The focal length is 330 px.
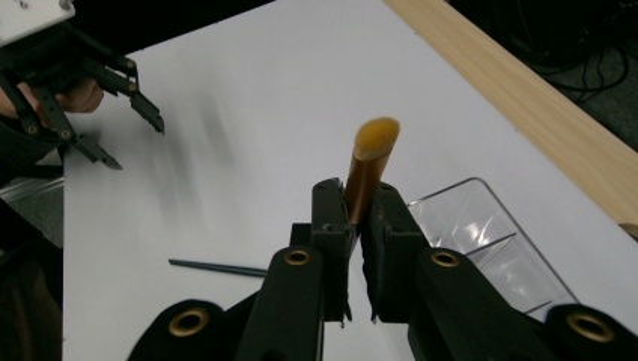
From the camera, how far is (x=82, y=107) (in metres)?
0.342

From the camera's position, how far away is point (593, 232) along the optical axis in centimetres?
29.0

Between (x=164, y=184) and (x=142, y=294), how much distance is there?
0.406ft

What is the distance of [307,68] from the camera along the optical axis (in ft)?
1.460

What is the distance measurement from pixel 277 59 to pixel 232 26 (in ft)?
0.405

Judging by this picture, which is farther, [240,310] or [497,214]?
[497,214]

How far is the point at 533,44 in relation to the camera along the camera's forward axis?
129.0 cm

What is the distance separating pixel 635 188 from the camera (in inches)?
12.99

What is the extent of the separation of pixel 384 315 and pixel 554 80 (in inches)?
59.96

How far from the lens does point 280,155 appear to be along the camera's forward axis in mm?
376

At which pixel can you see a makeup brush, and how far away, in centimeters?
(369, 170), 8.6 centimeters

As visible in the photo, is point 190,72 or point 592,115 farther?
point 592,115

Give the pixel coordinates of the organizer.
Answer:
(482, 232)

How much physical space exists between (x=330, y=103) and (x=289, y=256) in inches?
13.93

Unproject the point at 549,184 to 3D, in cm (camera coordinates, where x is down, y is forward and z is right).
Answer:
(0.2, 31.9, 22.8)

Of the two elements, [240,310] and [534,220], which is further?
[534,220]

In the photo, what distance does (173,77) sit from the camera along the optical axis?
47.5 cm

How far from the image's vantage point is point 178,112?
0.436 meters

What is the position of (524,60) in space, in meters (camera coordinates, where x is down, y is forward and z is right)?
(-0.486, 1.301, 0.829)
